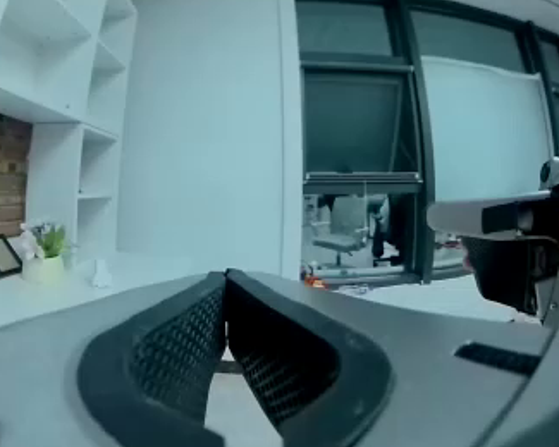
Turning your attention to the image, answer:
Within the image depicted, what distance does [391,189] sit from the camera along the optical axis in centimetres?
169.8

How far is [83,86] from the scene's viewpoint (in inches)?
23.91

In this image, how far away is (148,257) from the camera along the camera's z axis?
1.007 meters

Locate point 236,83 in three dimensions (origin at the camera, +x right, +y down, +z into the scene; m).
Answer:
(-0.205, -0.730, 1.219)

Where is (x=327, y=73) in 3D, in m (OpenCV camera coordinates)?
(0.374, -0.998, 1.607)

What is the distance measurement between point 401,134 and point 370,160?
32.7 cm

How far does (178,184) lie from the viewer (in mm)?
1247

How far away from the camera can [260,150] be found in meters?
1.291

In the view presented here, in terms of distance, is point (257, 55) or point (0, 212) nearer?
point (0, 212)

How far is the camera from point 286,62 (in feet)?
4.086

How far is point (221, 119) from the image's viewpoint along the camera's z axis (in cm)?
123.2

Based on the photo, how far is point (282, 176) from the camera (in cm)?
132.7

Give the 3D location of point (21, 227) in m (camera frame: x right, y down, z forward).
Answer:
(-0.752, 0.071, 0.561)

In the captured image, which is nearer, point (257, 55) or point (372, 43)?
point (257, 55)

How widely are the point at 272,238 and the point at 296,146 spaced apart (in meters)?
0.481

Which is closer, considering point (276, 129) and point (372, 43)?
point (276, 129)

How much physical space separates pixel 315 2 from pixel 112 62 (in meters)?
1.658

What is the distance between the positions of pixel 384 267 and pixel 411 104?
3.727ft

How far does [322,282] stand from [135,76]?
65.16 inches

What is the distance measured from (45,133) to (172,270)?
0.672m

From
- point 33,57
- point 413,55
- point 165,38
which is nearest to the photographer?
point 33,57

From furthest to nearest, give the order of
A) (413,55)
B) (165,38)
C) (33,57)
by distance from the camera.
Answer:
(413,55) > (165,38) > (33,57)

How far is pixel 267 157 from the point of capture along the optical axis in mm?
1302
